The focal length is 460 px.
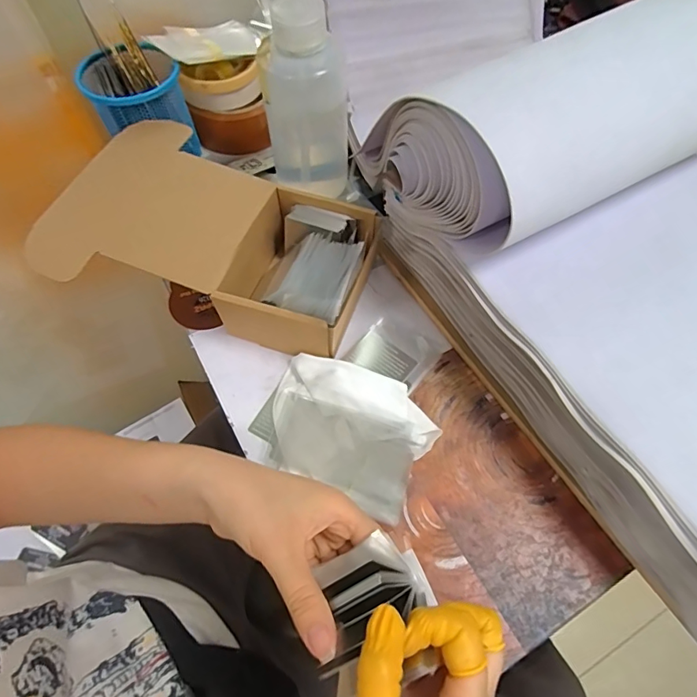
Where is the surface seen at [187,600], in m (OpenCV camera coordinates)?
(-0.153, 0.239, 0.435)

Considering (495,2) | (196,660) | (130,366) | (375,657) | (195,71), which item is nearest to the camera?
(375,657)

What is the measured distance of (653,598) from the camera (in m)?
0.906

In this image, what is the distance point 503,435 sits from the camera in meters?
0.355

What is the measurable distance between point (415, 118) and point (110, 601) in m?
0.440

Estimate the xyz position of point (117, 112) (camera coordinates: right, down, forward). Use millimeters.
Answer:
(-211, -216, 420)

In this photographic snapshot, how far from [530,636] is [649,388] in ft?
0.567

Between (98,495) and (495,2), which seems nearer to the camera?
(98,495)

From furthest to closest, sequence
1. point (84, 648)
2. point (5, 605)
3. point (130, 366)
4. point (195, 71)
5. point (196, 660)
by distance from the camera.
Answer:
1. point (130, 366)
2. point (195, 71)
3. point (196, 660)
4. point (84, 648)
5. point (5, 605)

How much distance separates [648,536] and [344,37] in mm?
515

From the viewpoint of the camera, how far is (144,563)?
47.9 cm

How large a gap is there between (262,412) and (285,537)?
125 millimetres

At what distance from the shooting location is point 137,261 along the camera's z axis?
354mm

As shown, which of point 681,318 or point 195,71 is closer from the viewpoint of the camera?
point 681,318

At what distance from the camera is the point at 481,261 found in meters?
0.326

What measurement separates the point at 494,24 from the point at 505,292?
0.392 metres

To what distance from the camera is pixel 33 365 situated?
1007 mm

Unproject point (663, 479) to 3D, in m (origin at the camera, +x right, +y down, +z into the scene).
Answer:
(0.183, 0.076, 0.266)

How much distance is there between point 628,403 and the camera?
284 millimetres

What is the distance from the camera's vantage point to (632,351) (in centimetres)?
29.6

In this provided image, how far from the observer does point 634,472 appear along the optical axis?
10.53 inches

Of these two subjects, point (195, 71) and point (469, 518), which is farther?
point (195, 71)

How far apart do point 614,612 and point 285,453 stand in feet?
3.117
